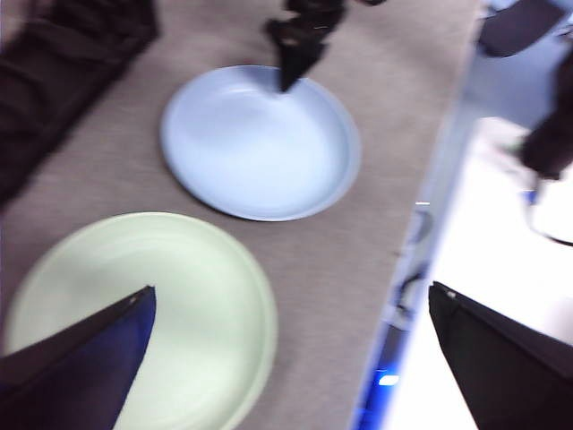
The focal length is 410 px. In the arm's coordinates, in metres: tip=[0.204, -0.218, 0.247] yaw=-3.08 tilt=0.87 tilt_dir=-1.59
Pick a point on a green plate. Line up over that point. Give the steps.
Green plate: at (208, 362)
Where the gripper would land: (269, 388)
Offset right in the image ≈ -0.051 m
Offset up in the image ≈ 0.019 m
Image right, in the arm's axes = (cos(yaw), sin(yaw)) = (cos(-3.08), sin(-3.08)) = (-0.998, -0.062)
Image up, in the arm's axes = (-sin(yaw), cos(yaw)) = (0.062, -0.998)
Move = offset right · image right + offset up · image up = -0.051 · (-0.998, -0.062) + 0.019 · (0.062, -0.998) = (0.052, -0.016) m
Target = tip + move = (0.204, -0.218) + (0.052, -0.016) = (0.256, -0.234) m
Length of the move = √(0.052² + (-0.016)²) = 0.054 m
Lined up before moving (within 0.02 m)? 0.054 ≥ 0.02, so no
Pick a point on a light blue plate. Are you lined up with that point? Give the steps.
Light blue plate: at (265, 154)
Where the gripper would land: (269, 388)
Offset right in the image ≈ -0.010 m
Offset up in the image ≈ 0.235 m
Image right, in the arm's axes = (cos(yaw), sin(yaw)) = (cos(-3.08), sin(-3.08)) = (-0.998, -0.062)
Image up, in the arm's axes = (-sin(yaw), cos(yaw)) = (0.062, -0.998)
Move = offset right · image right + offset up · image up = -0.010 · (-0.998, -0.062) + 0.235 · (0.062, -0.998) = (0.025, -0.234) m
Target = tip + move = (0.204, -0.218) + (0.025, -0.234) = (0.229, -0.452) m
Length of the move = √(0.025² + (-0.234)²) = 0.235 m
Lined up (within 0.02 m)? 0.235 ≥ 0.02, so no
